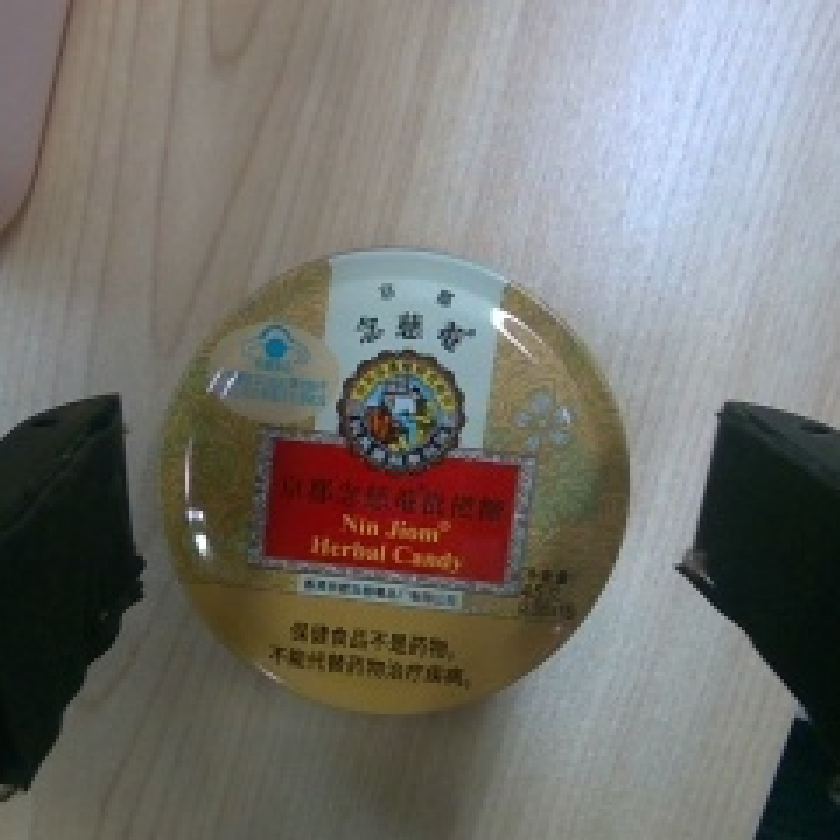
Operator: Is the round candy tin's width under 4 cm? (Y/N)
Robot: N
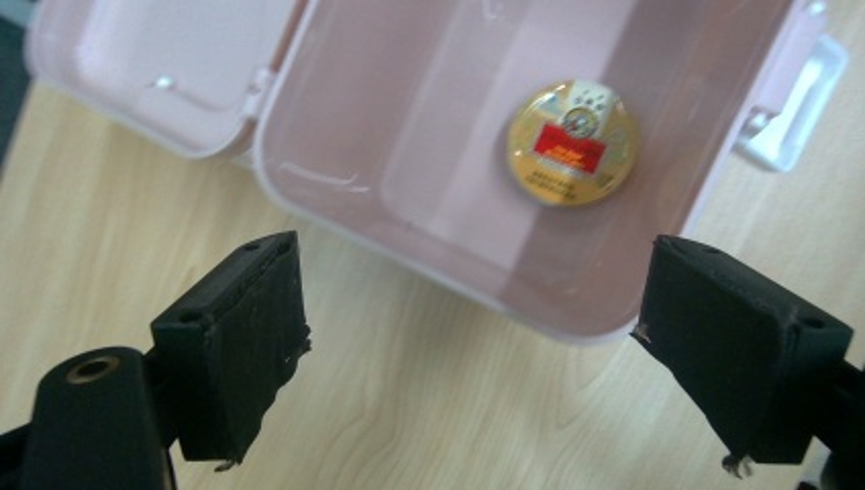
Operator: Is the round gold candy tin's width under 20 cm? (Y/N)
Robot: Y
